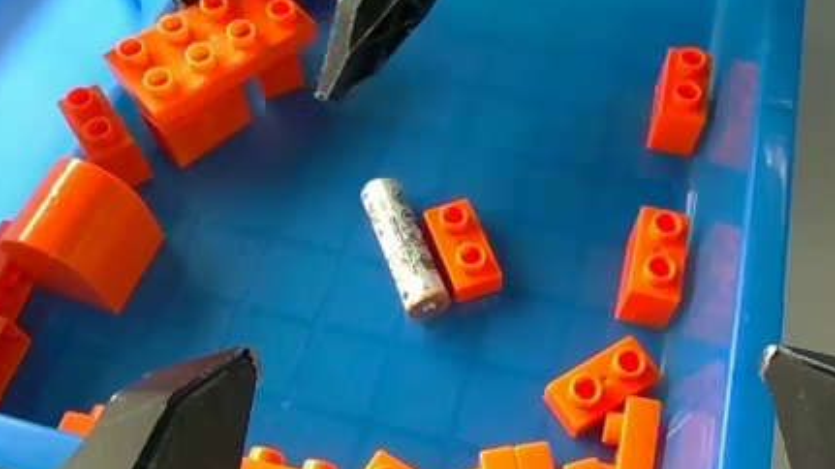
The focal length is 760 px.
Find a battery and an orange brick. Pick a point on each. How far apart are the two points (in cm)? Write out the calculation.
Battery: pixel (409, 260), depth ≈ 21.8 cm
Orange brick: pixel (587, 392), depth ≈ 20.3 cm
Difference across the image ≈ 6.1 cm
Depth difference = 21.8 - 20.3 = 1.5 cm
Straight-line distance = √(difference across the image² + depth difference²) = √(6.1² + 1.5²) = 6.3 cm
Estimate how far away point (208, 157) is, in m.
0.251
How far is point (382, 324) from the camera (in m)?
0.224
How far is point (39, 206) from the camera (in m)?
0.202
